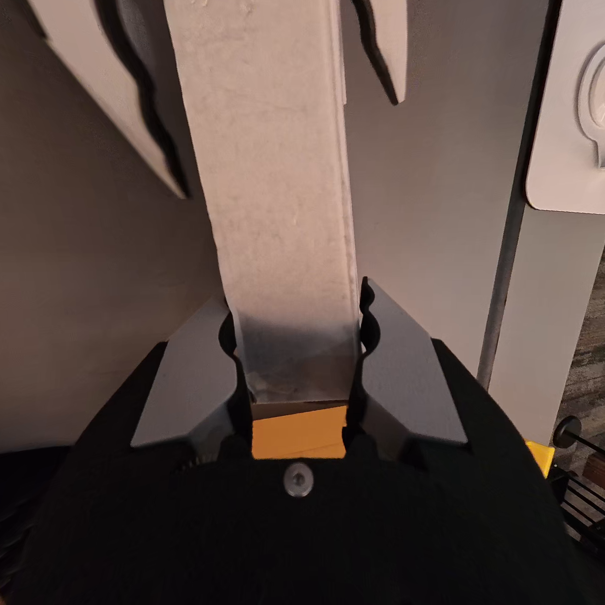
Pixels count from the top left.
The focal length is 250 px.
estimated depth of the box at (272, 164): 88 millimeters
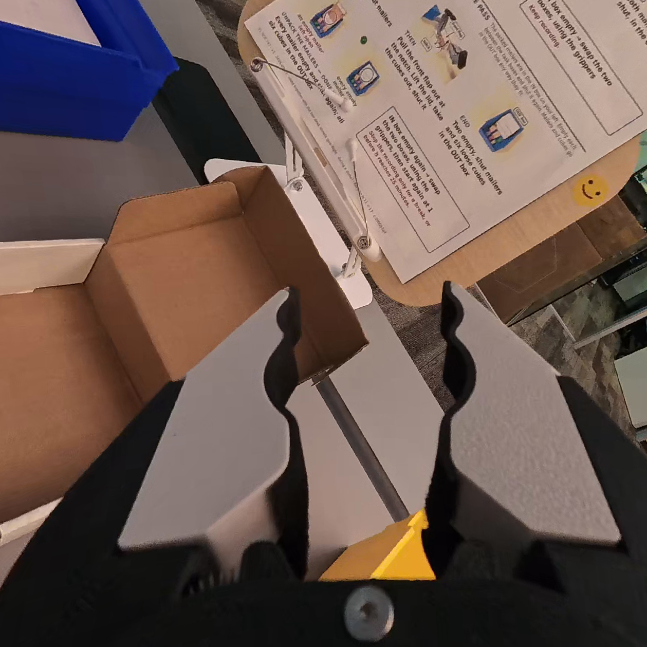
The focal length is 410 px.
estimated depth of pixel (411, 309): 2034 millimeters
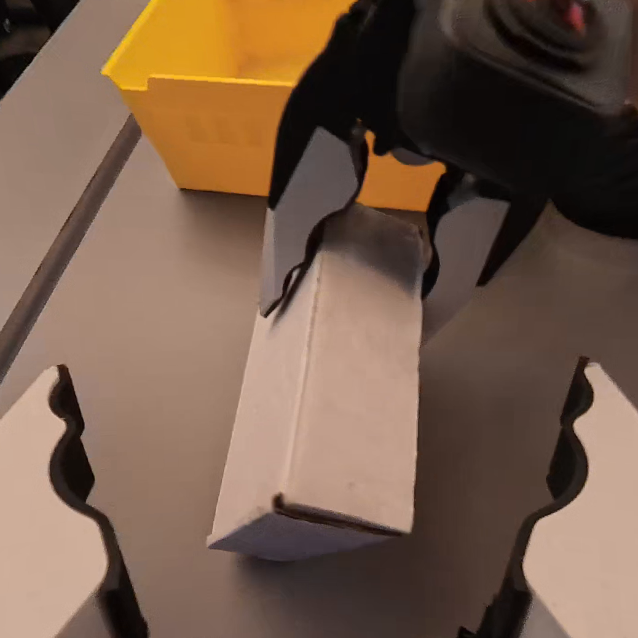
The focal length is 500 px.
estimated depth of the grey table at (628, 311): 323 millimeters
